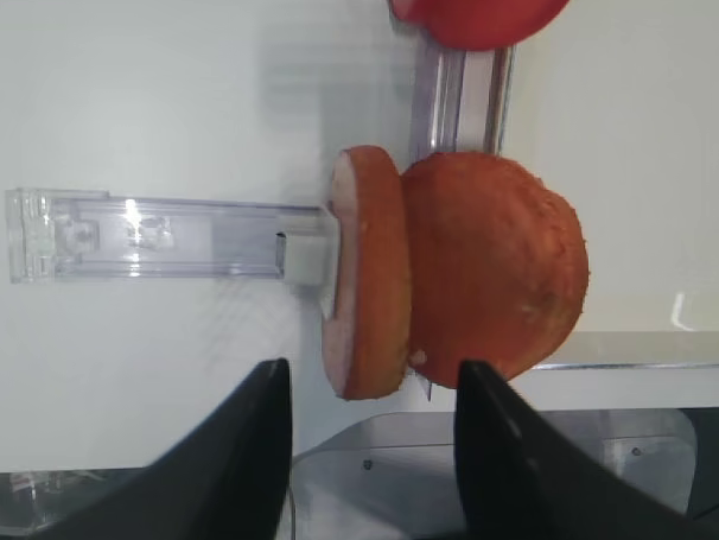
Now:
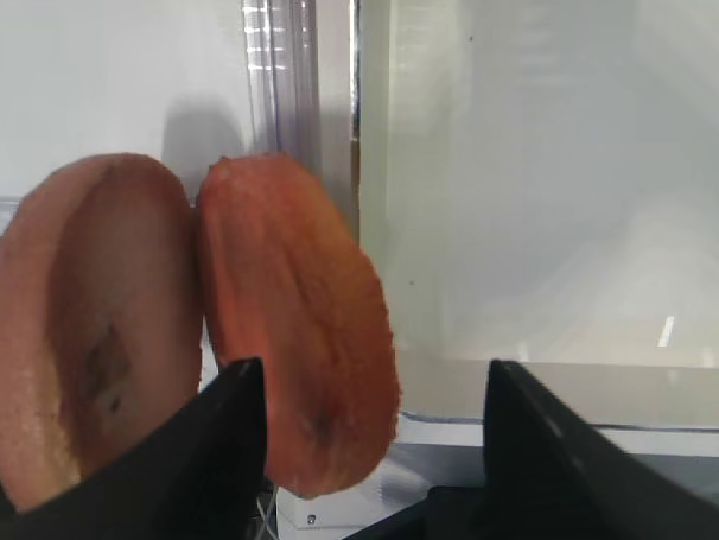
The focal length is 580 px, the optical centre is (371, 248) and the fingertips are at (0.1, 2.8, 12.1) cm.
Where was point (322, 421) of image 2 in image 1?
[549, 294]
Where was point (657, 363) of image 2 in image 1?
[670, 329]
